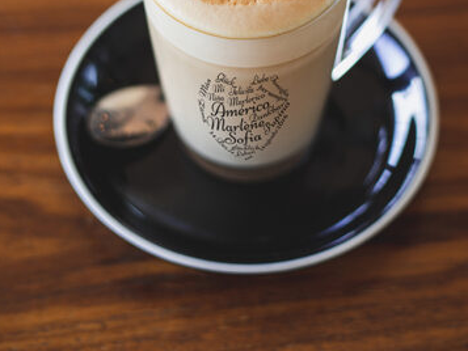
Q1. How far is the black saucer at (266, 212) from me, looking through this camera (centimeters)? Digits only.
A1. 40.8

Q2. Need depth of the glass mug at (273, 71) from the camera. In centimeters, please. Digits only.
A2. 36.2

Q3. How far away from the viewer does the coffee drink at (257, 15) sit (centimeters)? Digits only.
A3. 34.6

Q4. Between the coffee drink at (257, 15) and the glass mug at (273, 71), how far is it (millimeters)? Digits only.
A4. 26

